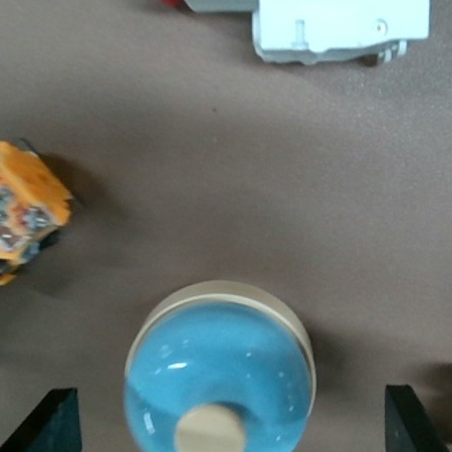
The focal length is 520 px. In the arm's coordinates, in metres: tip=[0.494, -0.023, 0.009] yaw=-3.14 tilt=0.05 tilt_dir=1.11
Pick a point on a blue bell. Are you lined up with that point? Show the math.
Blue bell: pixel (220, 382)
Going straight down, the gripper lands at: (231, 396)
Error right in the picture ~ -0.001 m
Error up in the picture ~ 0.013 m
Picture right, in the arm's axes = (cos(yaw), sin(yaw)) = (cos(-3.14), sin(-3.14)) = (-1.000, -0.002)
Picture up, in the arm's axes = (-sin(yaw), cos(yaw)) = (0.002, -1.000)
Move = error right * picture right + error up * picture up = -0.001 * (-1.000, -0.002) + 0.013 * (0.002, -1.000) = (0.001, -0.013) m
New position = tip + move = (0.494, -0.023) + (0.001, -0.013) = (0.495, -0.036) m
Distance to move = sqrt(0.001**2 + (-0.013)**2) = 0.013 m
Lined up (within 0.02 m)? 0.013 < 0.02, so yes
